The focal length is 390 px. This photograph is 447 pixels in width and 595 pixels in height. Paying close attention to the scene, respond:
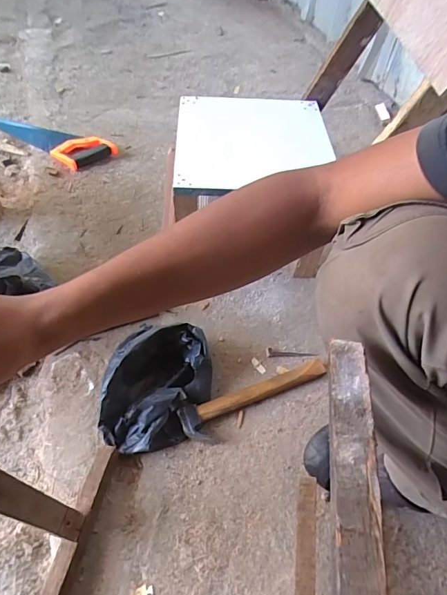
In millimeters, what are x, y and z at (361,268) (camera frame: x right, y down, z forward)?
(90, -19, 259)

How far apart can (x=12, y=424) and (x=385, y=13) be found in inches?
33.25

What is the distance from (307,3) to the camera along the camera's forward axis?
1.55m

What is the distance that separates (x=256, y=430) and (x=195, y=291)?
353 mm

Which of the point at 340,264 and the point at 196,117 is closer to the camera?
the point at 340,264

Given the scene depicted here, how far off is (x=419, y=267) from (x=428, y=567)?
0.47 meters

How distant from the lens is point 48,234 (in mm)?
809

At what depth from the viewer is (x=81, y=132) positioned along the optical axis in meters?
1.05

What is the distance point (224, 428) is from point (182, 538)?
153 millimetres

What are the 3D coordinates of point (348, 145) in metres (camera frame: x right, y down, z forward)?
(0.345, -0.421, 1.096)

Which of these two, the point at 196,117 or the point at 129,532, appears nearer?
the point at 129,532

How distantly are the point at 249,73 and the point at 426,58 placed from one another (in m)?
0.96

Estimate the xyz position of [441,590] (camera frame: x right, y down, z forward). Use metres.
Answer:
(0.266, 0.359, 0.493)

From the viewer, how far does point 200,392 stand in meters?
0.61

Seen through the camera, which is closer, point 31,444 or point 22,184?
point 31,444

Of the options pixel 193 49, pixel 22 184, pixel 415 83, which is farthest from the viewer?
pixel 193 49

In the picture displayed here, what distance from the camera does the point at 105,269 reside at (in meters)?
0.29

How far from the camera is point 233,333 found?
0.70 m

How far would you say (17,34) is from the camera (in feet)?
4.52

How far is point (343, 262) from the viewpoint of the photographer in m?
0.27

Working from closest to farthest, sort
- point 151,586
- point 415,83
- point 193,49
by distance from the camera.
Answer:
1. point 151,586
2. point 415,83
3. point 193,49

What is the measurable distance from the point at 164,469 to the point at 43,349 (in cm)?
35.7

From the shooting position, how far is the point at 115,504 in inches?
20.71
